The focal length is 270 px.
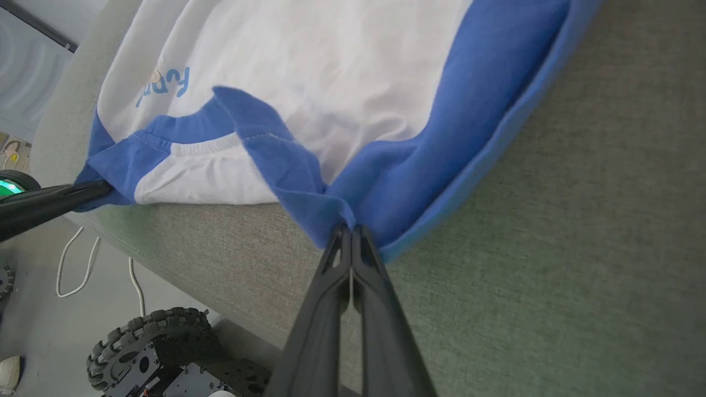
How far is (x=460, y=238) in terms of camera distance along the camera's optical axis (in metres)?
0.109

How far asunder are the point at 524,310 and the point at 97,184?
28.9 centimetres

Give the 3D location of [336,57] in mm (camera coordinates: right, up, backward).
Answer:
(-8, 75, -146)

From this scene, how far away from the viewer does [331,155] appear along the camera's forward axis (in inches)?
5.42

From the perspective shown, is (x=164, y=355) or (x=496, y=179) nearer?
(x=496, y=179)

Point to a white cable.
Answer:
(88,271)

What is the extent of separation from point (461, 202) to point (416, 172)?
0.023 meters

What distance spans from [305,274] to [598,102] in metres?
0.143

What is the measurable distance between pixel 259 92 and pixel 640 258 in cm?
19.2

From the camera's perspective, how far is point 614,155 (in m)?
0.093

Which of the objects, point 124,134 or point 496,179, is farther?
point 124,134

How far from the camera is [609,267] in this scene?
8.8cm

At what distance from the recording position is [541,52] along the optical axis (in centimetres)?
9.4

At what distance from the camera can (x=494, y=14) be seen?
0.096m

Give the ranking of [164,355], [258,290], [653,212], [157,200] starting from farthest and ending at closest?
[164,355] → [157,200] → [258,290] → [653,212]

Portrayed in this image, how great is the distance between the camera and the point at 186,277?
0.188 meters

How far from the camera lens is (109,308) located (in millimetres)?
763

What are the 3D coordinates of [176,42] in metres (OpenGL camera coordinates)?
(-0.142, 0.126, -0.215)
